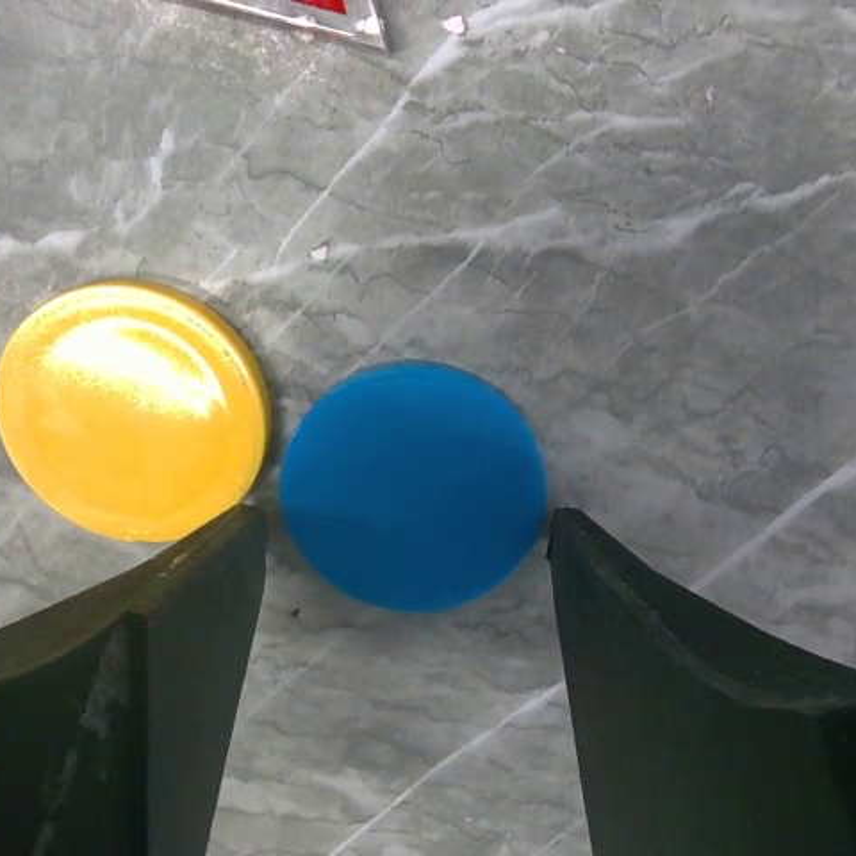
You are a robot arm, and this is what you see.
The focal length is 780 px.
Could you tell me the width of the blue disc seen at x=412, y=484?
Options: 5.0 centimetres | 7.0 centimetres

5.0 centimetres

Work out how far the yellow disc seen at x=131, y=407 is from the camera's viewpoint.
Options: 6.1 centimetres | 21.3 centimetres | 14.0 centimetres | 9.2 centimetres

14.0 centimetres

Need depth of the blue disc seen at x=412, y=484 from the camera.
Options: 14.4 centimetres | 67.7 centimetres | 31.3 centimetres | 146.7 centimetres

14.4 centimetres

